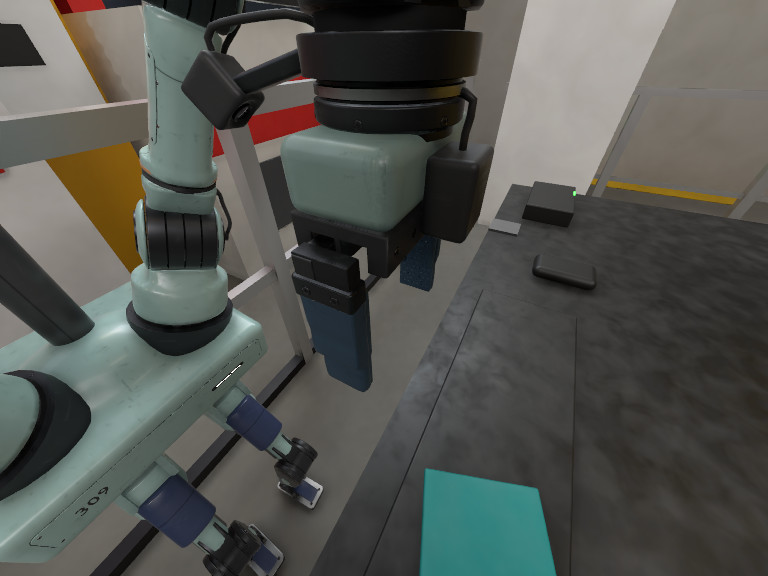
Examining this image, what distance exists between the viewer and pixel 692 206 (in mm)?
2779

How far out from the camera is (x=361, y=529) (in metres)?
0.315

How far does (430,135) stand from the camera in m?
0.108

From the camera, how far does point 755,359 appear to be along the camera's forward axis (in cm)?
48.0

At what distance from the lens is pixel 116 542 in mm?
918

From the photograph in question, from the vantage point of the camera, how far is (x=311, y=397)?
4.242 feet

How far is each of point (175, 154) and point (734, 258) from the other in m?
1.193

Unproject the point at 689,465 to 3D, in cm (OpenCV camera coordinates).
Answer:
(39.1, 22.7, 36.0)

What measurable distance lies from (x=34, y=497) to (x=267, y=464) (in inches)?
34.61

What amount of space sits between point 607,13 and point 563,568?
2391mm

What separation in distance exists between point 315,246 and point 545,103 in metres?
2.377

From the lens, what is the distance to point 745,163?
278.8 cm

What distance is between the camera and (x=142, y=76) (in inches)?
49.58

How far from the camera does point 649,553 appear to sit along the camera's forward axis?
298 mm

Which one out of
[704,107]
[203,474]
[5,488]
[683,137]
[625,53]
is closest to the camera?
[5,488]

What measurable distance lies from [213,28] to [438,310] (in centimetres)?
166.0

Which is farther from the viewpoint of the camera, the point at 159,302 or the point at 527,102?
the point at 527,102

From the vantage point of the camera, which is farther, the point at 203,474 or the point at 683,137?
the point at 683,137

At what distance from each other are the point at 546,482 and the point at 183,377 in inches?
20.83

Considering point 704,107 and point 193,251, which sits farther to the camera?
point 704,107

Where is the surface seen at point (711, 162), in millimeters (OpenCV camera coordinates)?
(3374, -1293, 2892)

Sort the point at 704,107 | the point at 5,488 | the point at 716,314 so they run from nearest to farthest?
1. the point at 5,488
2. the point at 716,314
3. the point at 704,107

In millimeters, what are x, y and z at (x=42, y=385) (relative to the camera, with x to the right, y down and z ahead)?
(-441, 126, 363)
